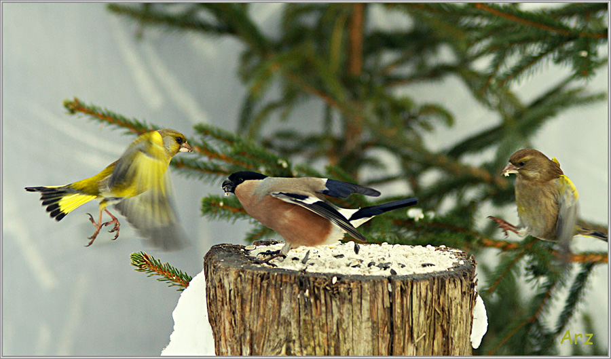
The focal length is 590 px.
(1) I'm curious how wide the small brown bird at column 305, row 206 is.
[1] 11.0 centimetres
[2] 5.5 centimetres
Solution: [2]
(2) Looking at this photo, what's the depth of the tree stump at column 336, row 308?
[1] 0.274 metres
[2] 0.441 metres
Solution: [2]
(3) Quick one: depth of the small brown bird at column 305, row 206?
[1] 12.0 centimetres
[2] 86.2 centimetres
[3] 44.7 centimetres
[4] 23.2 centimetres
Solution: [3]
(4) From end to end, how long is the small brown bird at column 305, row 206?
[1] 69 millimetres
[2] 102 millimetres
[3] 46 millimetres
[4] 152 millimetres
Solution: [4]
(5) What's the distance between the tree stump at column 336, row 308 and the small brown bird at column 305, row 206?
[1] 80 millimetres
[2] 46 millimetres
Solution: [1]
